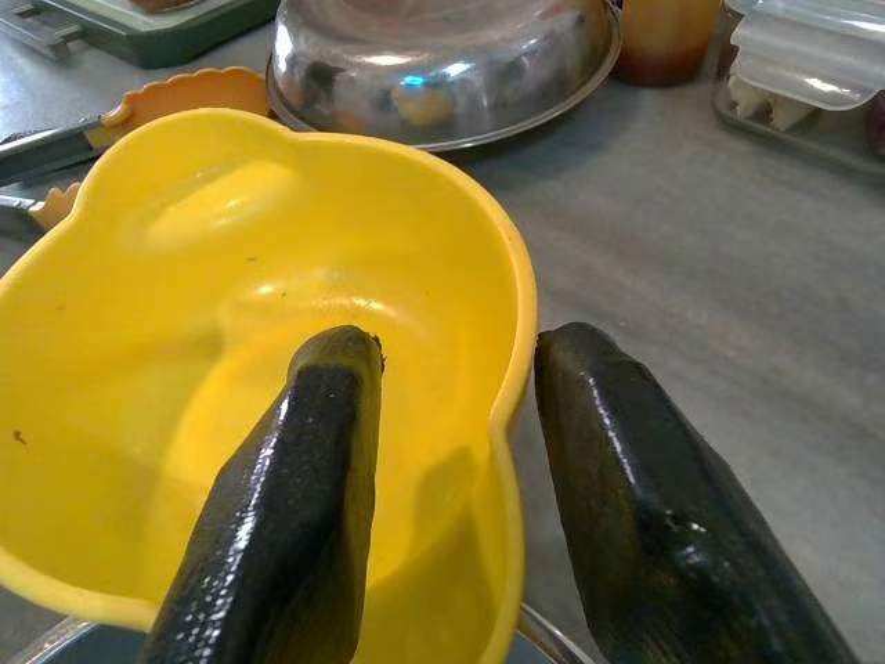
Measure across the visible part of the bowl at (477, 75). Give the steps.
Actual size ≈ 16.5 cm
Endpoints: (267, 75), (606, 75)
Size in the image = 606 - 267 = 339 px
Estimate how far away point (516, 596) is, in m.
0.08
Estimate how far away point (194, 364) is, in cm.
17.6
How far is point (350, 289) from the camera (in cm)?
18.9
